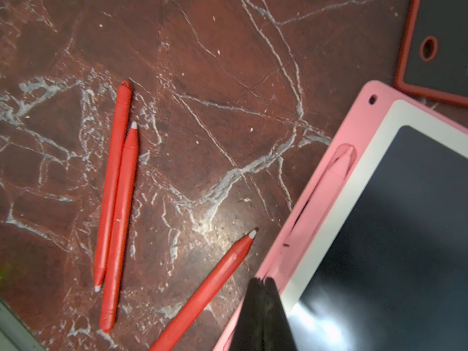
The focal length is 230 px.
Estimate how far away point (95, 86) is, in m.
0.14
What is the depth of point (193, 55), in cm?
13.3
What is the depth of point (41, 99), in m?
0.15
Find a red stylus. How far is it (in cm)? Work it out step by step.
Position in the image: (131, 147)
Endpoints: (105, 331), (134, 121)
Apparent span = √((134 − 105)² + (331 − 121)²) = 212 px
Physical span ≈ 11.6 cm
Distance from the camera = focal length × physical span / apparent span = 230 × 11.6 / 212 = 12.6 cm
